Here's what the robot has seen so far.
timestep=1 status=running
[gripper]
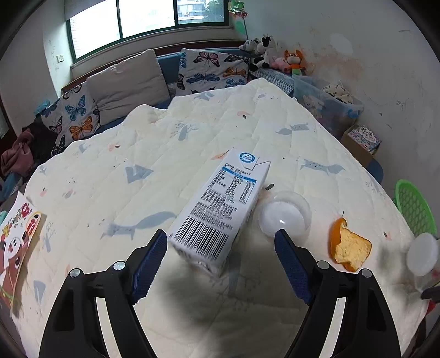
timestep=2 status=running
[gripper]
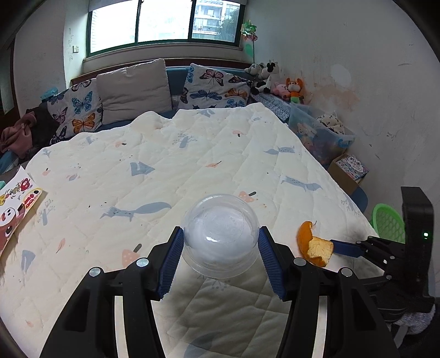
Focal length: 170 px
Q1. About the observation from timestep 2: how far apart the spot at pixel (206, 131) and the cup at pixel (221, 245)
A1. The straight-line distance between the spot at pixel (206, 131) and the cup at pixel (221, 245) is 12.0 inches.

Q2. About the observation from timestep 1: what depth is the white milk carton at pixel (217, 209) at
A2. From the lens, the white milk carton at pixel (217, 209) is about 4.7 inches away.

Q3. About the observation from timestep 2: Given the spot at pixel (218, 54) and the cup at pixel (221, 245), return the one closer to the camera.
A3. Of the cup at pixel (221, 245) and the spot at pixel (218, 54), the one nearer the lens is the cup at pixel (221, 245).

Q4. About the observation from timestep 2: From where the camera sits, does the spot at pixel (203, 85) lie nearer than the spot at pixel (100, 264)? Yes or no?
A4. no

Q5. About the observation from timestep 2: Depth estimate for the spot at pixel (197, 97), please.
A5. The spot at pixel (197, 97) sits 49.1 inches from the camera.

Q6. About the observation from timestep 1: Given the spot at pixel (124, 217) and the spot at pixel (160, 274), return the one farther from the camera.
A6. From the camera's viewpoint, the farther of the spot at pixel (124, 217) and the spot at pixel (160, 274) is the spot at pixel (124, 217).

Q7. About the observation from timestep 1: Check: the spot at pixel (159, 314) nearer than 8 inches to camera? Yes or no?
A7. yes

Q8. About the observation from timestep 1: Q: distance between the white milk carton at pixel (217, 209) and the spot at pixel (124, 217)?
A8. As the crow flies, the white milk carton at pixel (217, 209) to the spot at pixel (124, 217) is 5.5 inches.

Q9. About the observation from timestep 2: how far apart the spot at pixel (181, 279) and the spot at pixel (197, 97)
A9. The Euclidean distance from the spot at pixel (181, 279) to the spot at pixel (197, 97) measures 54.3 inches.

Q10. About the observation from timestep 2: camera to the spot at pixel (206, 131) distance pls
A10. The distance between the lens and the spot at pixel (206, 131) is 14.8 inches.

